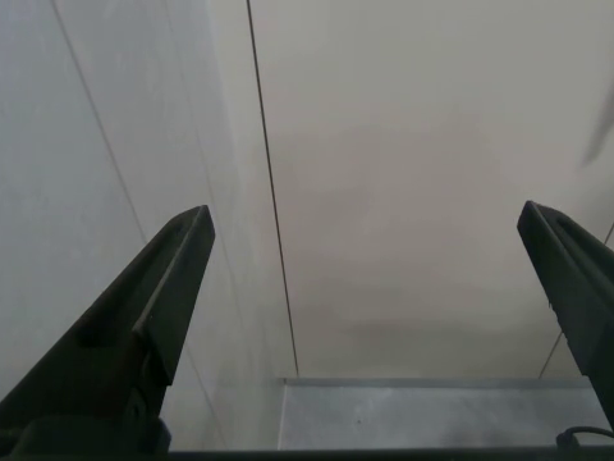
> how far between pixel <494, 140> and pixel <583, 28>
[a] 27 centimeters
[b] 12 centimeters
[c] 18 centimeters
b
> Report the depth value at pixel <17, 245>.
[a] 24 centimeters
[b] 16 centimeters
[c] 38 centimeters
b
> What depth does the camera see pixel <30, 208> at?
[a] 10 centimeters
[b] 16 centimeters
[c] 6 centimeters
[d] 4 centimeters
b
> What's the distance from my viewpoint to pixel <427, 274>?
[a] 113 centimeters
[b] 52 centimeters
b
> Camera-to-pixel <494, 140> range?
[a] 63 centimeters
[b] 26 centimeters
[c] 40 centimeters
c
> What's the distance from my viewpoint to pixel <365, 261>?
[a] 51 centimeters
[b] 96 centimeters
a
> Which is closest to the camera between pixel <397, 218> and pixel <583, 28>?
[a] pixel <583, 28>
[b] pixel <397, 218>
a
